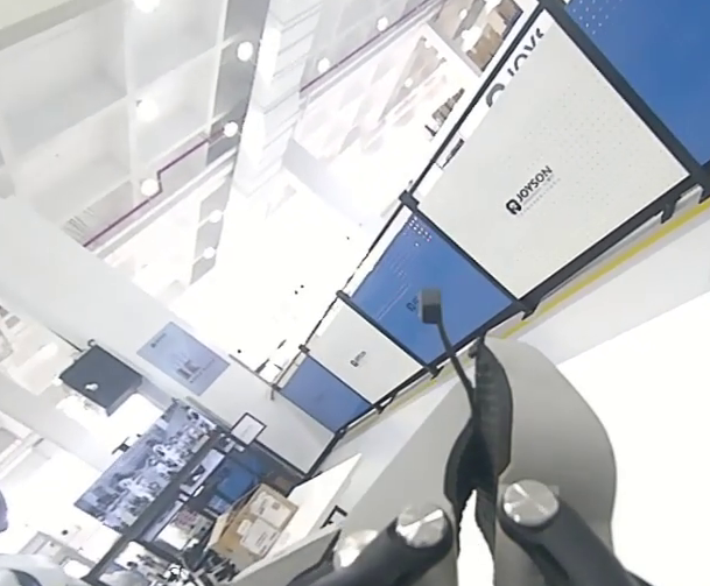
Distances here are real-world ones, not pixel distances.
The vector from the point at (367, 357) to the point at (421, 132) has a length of 3.9 m.
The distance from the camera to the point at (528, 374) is 0.1 m.
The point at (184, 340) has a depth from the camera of 5.3 m.
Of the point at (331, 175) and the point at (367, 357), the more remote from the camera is the point at (331, 175).
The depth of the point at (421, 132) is 7.1 m.
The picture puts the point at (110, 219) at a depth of 7.5 m.
